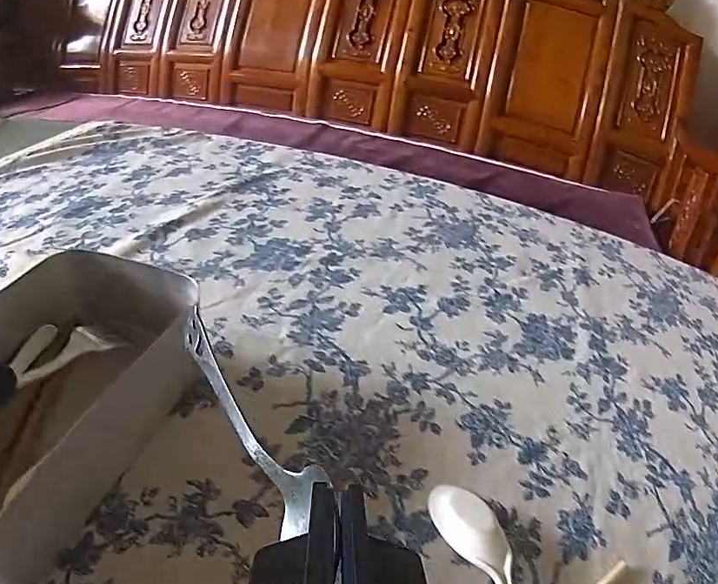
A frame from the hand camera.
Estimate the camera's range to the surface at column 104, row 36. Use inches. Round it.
58

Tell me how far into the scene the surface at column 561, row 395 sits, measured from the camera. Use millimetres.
343

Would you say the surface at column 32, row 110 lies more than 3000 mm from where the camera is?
No

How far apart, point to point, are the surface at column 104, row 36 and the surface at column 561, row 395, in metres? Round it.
1.74

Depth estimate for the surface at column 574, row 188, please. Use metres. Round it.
1.11

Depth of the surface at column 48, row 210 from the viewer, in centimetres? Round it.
50

